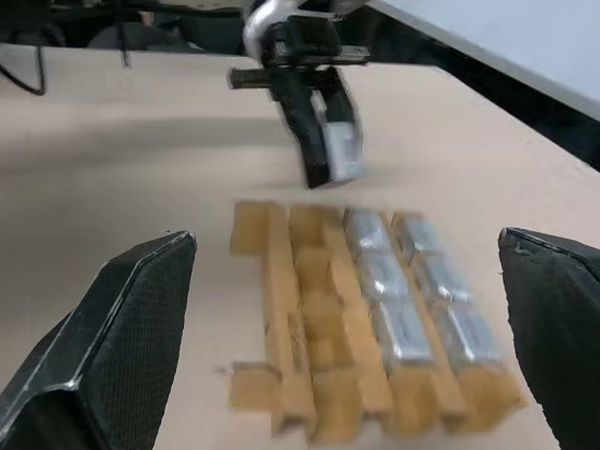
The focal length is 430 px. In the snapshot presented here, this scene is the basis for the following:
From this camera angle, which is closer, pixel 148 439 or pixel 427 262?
pixel 148 439

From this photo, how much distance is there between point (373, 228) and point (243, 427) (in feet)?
0.543

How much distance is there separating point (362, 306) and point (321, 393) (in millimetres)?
69

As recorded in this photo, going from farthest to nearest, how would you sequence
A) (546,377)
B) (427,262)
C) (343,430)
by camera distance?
1. (427,262)
2. (343,430)
3. (546,377)

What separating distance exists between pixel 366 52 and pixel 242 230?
0.166m

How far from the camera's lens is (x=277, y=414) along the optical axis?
234mm

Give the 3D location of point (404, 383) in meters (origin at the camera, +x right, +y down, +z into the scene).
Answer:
(0.059, 0.090, 0.247)

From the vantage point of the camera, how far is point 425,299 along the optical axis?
0.991 ft

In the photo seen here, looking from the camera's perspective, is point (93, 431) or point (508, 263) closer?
point (93, 431)

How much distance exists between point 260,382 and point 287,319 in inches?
1.76

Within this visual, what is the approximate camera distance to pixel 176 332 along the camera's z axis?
8.9 centimetres

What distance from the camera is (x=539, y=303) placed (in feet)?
0.268

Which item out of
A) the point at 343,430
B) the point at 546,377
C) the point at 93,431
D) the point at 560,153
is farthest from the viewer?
the point at 560,153

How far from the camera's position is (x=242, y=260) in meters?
0.356

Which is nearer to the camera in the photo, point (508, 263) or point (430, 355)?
point (508, 263)

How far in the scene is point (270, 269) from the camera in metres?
0.296

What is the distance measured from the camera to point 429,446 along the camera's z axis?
0.260 m

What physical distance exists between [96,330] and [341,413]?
20.3 centimetres

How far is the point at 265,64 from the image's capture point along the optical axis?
0.313 m

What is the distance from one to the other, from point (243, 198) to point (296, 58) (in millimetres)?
156

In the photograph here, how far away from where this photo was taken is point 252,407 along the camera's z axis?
0.247 metres

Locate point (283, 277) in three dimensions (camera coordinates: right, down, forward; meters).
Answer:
(-0.011, 0.035, 0.291)

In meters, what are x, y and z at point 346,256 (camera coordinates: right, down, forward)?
(0.034, 0.023, 0.315)
